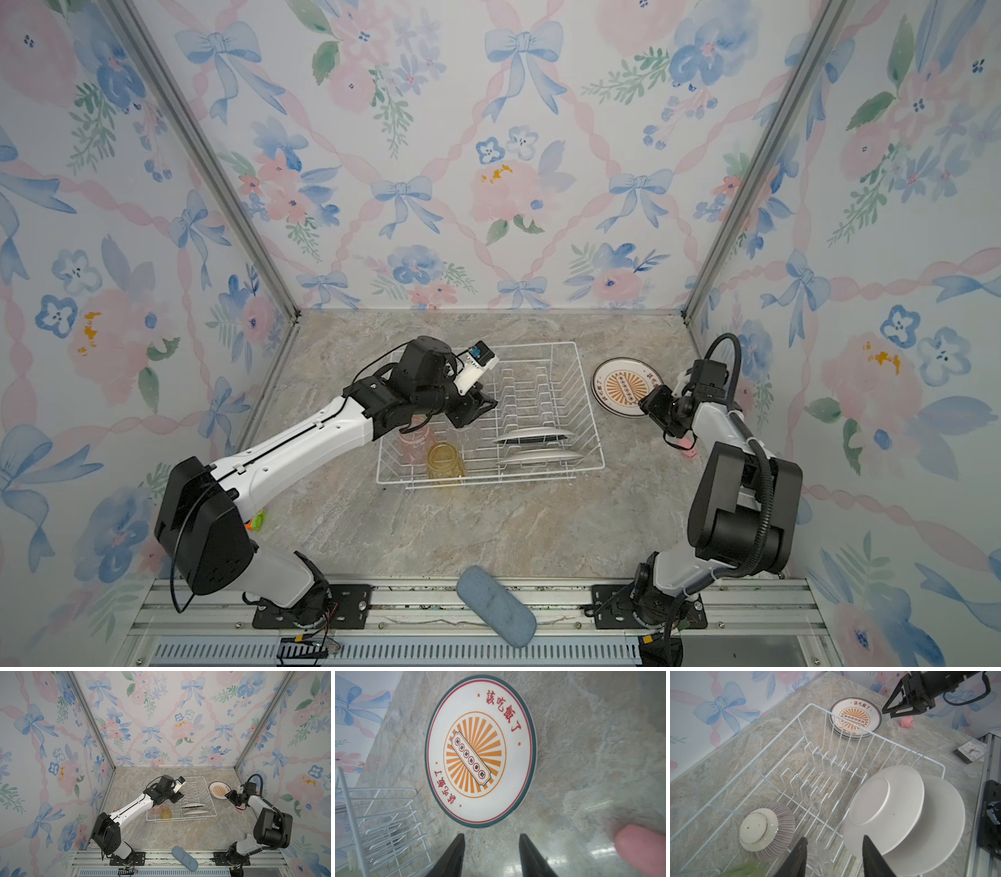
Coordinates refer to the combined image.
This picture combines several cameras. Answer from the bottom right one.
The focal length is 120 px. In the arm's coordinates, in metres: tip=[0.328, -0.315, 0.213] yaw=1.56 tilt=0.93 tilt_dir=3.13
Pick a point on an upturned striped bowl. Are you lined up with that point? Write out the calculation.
Upturned striped bowl: at (766, 830)
Going straight down, the gripper lands at: (832, 840)
Gap right in the image ≈ -0.117 m
Gap up in the image ≈ 0.018 m
Image right, in the arm's axes = (cos(yaw), sin(yaw)) = (cos(1.56), sin(1.56)) = (0.011, 1.000)
Image up, in the arm's axes = (-sin(yaw), cos(yaw)) = (-1.000, 0.011)
Move = gap right × image right + gap up × image up = -0.117 × (0.011, 1.000) + 0.018 × (-1.000, 0.011) = (-0.019, -0.117) m
Goal = tip + move = (0.328, -0.315) + (-0.019, -0.117) = (0.309, -0.432) m
Length of the move = √((-0.019)² + (-0.117)²) = 0.119 m
Lined up (within 0.02 m)? 0.119 ≥ 0.02, so no
